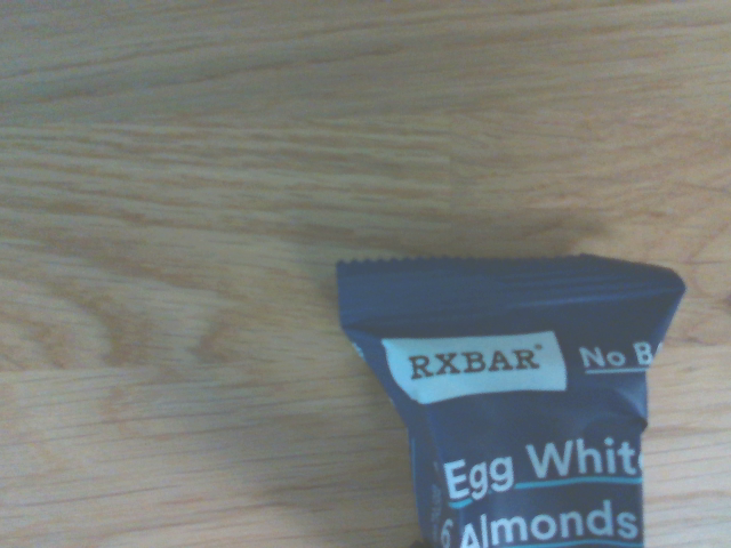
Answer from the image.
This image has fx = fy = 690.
Please compute the straight-line distance between the spot at pixel x=699, y=419 and the spot at pixel x=604, y=211. Give it in millimetres. Use a full sentence. -> The actual distance between the spot at pixel x=699, y=419 and the spot at pixel x=604, y=211 is close to 50 millimeters.
i need the depth for the spot at pixel x=322, y=82
Give it in millimetres. Use a full sentence. -> By my estimate, the spot at pixel x=322, y=82 is 149 millimeters from the camera.
How far off is the spot at pixel x=22, y=381 from the spot at pixel x=291, y=312, in millimetres? Use a full sentence. -> From the spot at pixel x=291, y=312 to the spot at pixel x=22, y=381 it is 59 millimeters.
Tell me if the spot at pixel x=651, y=178 is nearer to the camera than 200 millimeters. -> Yep
How far off is the spot at pixel x=22, y=381 from whoever took this picture, in millimetres? Use a full sentence. -> In this image, the depth of the spot at pixel x=22, y=381 is roughly 149 millimeters.
Estimate the real-world distance between the spot at pixel x=322, y=82 and the spot at pixel x=89, y=19. Give it in millimetres. Use a full sentence. -> Going straight from the spot at pixel x=322, y=82 to the spot at pixel x=89, y=19 covers 50 millimeters.
Is the spot at pixel x=291, y=312 less than 400 millimeters away from where the picture was taken? -> Yep
